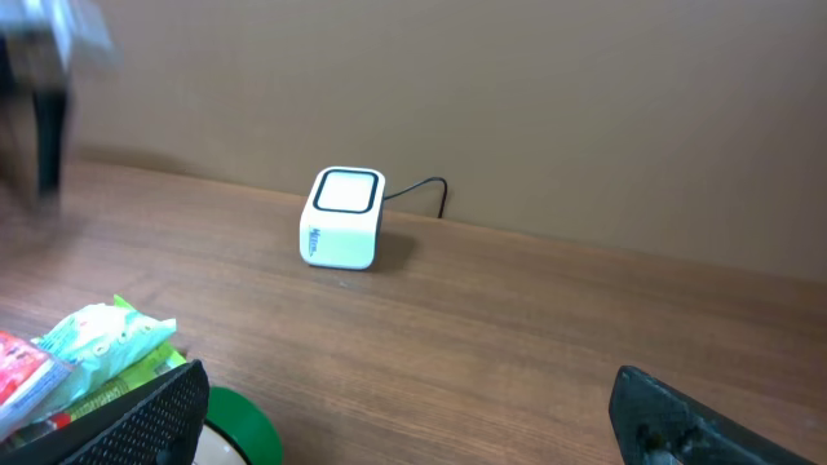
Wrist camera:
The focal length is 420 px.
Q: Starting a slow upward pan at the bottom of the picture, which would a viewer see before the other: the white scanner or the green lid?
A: The green lid.
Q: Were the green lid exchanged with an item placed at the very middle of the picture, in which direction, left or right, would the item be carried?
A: Left.
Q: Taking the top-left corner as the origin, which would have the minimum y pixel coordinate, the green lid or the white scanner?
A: The white scanner.
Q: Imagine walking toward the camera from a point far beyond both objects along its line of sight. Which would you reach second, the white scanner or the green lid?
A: The green lid.
